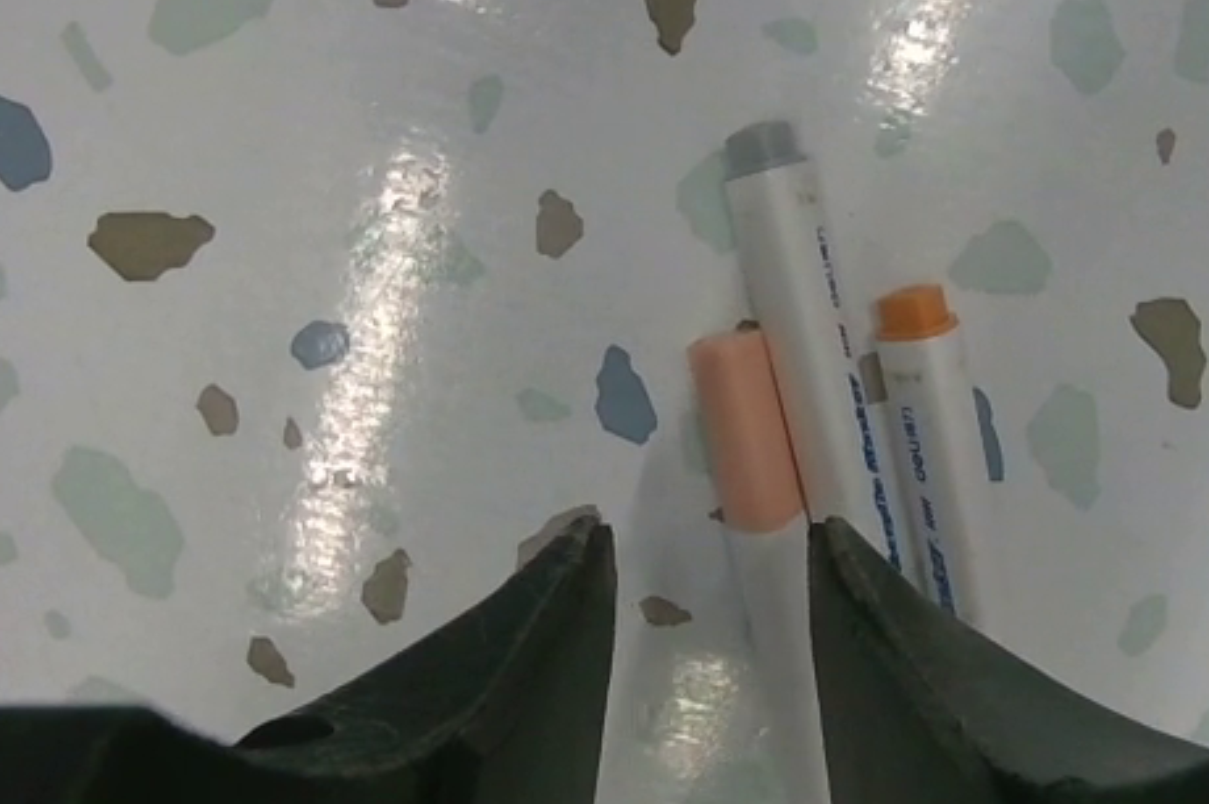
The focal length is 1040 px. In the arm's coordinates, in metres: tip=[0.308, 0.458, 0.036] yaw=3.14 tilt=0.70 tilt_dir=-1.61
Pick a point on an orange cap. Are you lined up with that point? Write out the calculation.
Orange cap: at (739, 411)
Where the gripper would land, going straight down: (704, 501)
Error right in the image ≈ 0.006 m
Error up in the image ≈ 0.016 m
Image right, in the arm's axes = (cos(yaw), sin(yaw)) = (cos(3.14), sin(3.14)) = (-1.000, 0.002)
Image up, in the arm's axes = (-sin(yaw), cos(yaw)) = (-0.002, -1.000)
Move = error right * image right + error up * image up = 0.006 * (-1.000, 0.002) + 0.016 * (-0.002, -1.000) = (-0.006, -0.016) m
New position = tip + move = (0.308, 0.458) + (-0.006, -0.016) = (0.302, 0.442) m
Distance to move = sqrt((-0.006)^2 + (-0.016)^2) = 0.017 m
Lined up (within 0.02 m)? 0.017 < 0.02, so yes
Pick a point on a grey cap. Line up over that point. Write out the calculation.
Grey cap: at (758, 148)
Where the gripper would land, going straight down: (704, 501)
Error right in the image ≈ 0.009 m
Error up in the image ≈ 0.056 m
Image right, in the arm's axes = (cos(yaw), sin(yaw)) = (cos(3.14), sin(3.14)) = (-1.000, 0.002)
Image up, in the arm's axes = (-sin(yaw), cos(yaw)) = (-0.002, -1.000)
Move = error right * image right + error up * image up = 0.009 * (-1.000, 0.002) + 0.056 * (-0.002, -1.000) = (-0.009, -0.056) m
New position = tip + move = (0.308, 0.458) + (-0.009, -0.056) = (0.299, 0.402) m
Distance to move = sqrt((-0.009)^2 + (-0.056)^2) = 0.057 m
Already lined up (within 0.02 m)? 0.057 >= 0.02, so no
